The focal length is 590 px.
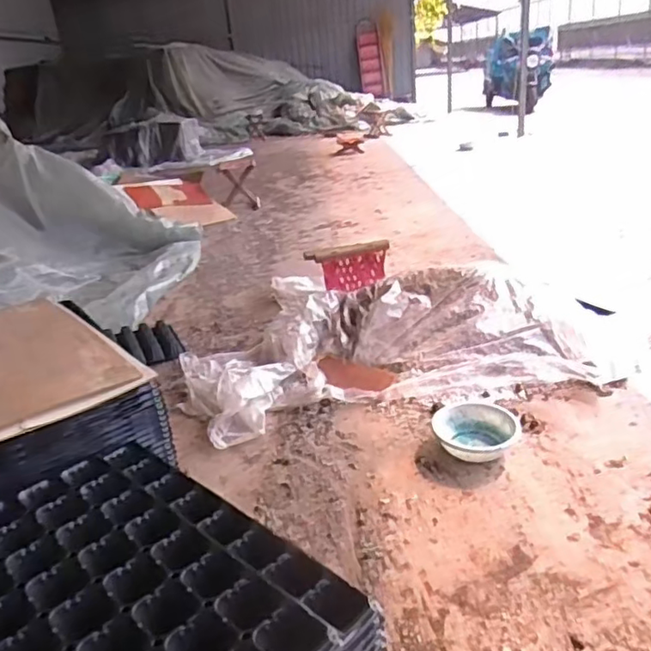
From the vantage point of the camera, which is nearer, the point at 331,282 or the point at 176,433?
the point at 176,433

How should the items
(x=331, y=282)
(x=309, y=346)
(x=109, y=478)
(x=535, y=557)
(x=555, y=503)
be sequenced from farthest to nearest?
(x=331, y=282)
(x=309, y=346)
(x=555, y=503)
(x=535, y=557)
(x=109, y=478)

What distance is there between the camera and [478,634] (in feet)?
3.108

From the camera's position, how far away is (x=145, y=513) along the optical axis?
74.6 cm

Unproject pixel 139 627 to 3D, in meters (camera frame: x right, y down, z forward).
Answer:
(-0.185, 0.301, 0.583)

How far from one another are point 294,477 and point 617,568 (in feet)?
2.203

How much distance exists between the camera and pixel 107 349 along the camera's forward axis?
3.354ft

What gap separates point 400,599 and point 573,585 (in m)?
0.301

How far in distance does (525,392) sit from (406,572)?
0.714 m

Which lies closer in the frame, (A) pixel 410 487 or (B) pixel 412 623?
(B) pixel 412 623

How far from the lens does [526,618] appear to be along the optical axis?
3.170 ft

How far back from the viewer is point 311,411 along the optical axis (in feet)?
5.245

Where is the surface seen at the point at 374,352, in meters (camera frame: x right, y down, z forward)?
(0.148, 0.081, 1.758)

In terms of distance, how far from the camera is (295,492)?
1296 mm

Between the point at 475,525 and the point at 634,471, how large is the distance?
412 millimetres

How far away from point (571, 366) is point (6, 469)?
140.6cm

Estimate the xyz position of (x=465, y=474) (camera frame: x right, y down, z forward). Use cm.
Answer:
(31.2, 33.4, 131.2)

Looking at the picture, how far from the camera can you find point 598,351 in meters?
1.702

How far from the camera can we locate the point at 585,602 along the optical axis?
0.986m

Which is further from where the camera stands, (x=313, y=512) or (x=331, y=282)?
(x=331, y=282)

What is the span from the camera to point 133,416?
0.944 m

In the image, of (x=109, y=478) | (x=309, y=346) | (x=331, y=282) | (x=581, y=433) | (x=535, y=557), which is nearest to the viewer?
(x=109, y=478)

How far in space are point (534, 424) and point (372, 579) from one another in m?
0.627
